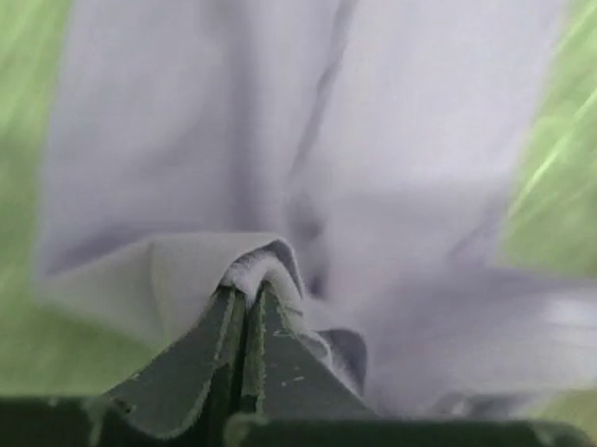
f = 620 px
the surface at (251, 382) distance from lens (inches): 3.4
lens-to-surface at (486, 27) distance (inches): 11.2
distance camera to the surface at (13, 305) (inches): 8.2
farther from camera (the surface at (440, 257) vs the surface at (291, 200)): surface at (440, 257)
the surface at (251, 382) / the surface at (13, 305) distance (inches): 6.0
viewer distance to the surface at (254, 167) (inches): 9.4
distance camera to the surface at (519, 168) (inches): 12.6
